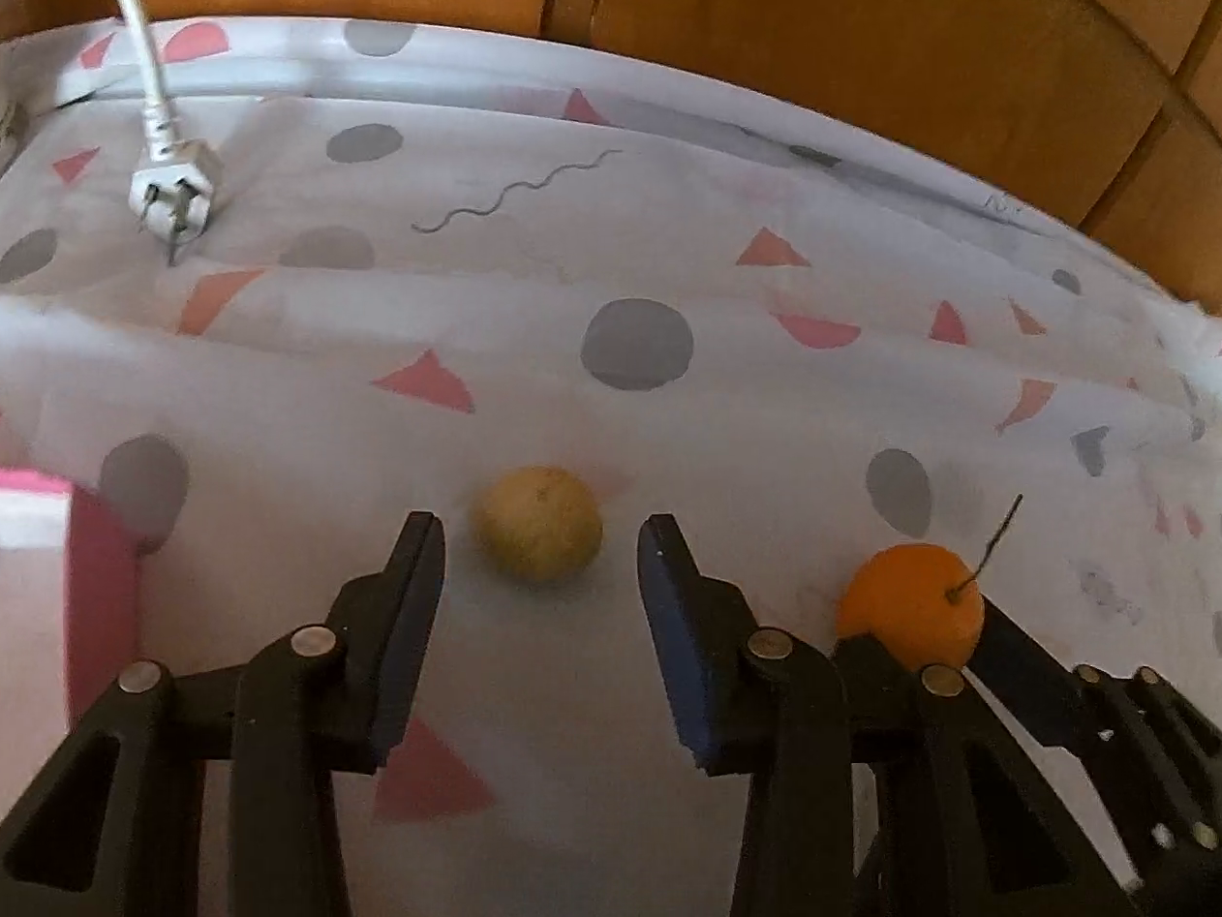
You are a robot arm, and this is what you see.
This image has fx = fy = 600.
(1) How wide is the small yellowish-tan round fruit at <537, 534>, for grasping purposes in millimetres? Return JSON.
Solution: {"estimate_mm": 28}
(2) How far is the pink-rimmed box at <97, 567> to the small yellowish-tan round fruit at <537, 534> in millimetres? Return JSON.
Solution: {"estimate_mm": 94}
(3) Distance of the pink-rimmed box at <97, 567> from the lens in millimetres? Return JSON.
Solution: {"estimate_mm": 91}
